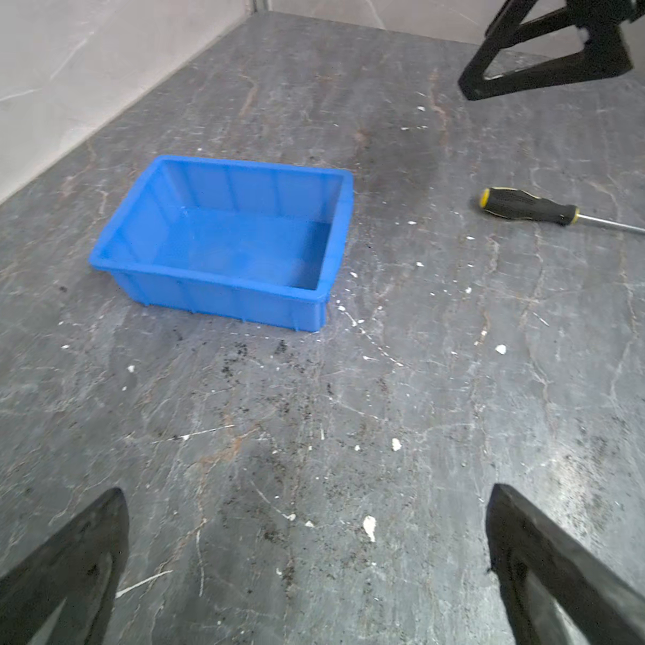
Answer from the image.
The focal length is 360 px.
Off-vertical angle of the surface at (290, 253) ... 88 degrees
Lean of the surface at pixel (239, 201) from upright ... 1 degree
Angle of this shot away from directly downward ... 33 degrees
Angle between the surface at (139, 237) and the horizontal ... 88 degrees
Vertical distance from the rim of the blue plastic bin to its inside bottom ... 5.9 cm
